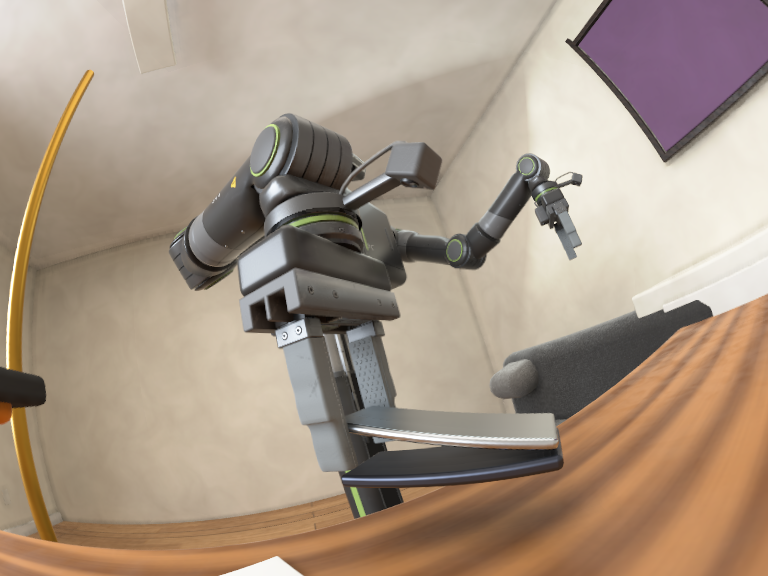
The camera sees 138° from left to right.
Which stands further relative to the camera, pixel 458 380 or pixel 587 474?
pixel 458 380

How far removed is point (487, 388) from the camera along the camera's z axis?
294.5cm

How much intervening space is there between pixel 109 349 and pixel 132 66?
2.38 metres

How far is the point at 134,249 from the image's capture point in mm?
2505

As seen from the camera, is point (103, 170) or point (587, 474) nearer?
point (587, 474)

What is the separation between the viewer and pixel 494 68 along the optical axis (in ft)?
6.27

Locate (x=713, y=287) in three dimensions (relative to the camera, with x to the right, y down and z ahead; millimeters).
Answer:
(1113, -2, 665)

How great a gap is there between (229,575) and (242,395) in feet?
8.58

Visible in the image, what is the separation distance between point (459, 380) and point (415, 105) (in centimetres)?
244.7

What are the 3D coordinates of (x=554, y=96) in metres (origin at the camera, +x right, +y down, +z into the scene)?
(1.158, -1.301, 1.680)

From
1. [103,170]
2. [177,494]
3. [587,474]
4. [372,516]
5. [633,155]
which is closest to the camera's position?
[587,474]

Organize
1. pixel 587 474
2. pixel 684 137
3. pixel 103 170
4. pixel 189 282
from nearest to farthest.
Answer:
pixel 587 474
pixel 189 282
pixel 684 137
pixel 103 170

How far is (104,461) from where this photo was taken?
5.814ft

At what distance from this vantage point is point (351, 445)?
0.15 meters

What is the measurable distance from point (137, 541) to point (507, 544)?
112.73 inches

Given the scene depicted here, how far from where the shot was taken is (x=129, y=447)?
1.91 m

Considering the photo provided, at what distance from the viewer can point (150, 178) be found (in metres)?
1.93

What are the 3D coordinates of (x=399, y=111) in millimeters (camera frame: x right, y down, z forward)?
(119, -1358, 2198)

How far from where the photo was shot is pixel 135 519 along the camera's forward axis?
5.481 feet

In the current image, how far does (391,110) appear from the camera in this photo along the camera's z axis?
216.9 cm

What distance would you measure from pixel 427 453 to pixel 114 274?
347.9 cm

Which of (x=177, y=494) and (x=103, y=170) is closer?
(x=103, y=170)

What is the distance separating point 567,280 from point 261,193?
2.26m
